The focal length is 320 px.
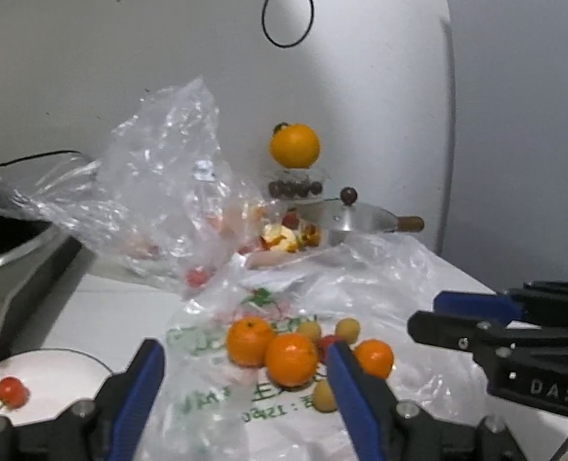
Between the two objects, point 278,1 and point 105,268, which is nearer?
point 105,268

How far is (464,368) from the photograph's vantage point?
245 mm

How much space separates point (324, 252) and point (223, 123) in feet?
1.442

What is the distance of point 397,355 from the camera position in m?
0.277

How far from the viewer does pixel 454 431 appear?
6.4cm

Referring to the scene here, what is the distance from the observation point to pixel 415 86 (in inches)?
30.69

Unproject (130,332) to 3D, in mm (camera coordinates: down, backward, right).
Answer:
(108, -299, -165)

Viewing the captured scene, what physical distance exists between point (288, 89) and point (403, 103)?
0.335 meters

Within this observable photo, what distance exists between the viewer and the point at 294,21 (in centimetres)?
62.7

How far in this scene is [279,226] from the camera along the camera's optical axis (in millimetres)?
563

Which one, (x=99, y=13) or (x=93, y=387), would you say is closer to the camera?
(x=93, y=387)

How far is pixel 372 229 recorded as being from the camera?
0.509m

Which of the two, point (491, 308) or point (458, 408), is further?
point (458, 408)

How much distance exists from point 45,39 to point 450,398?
2.926ft

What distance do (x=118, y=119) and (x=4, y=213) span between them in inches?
12.54

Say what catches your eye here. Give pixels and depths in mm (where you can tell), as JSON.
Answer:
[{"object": "big orange", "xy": [294, 146], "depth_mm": 585}, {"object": "lidded steel pot", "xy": [347, 218], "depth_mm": 489}, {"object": "flattened printed plastic bag", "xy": [244, 449], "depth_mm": 178}, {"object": "white plate", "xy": [48, 362], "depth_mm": 202}, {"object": "crumpled clear bag", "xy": [161, 165]}]

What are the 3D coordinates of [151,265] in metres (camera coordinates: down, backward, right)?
(0.044, -0.391, -0.174)

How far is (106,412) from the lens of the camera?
6.4 centimetres
